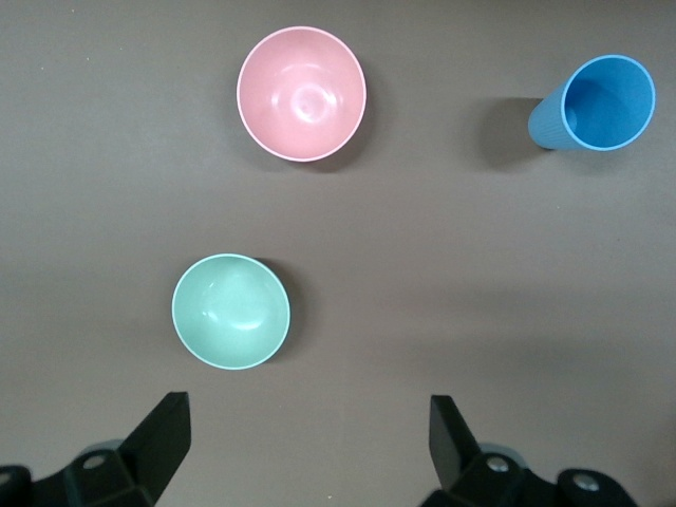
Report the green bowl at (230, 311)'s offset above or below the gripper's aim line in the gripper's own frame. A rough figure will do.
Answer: down by 5 cm
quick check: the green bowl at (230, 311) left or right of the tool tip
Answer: left
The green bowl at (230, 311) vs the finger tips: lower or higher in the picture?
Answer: higher
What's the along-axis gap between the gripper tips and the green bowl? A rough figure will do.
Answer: roughly 34 cm
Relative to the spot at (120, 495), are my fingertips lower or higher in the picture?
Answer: higher
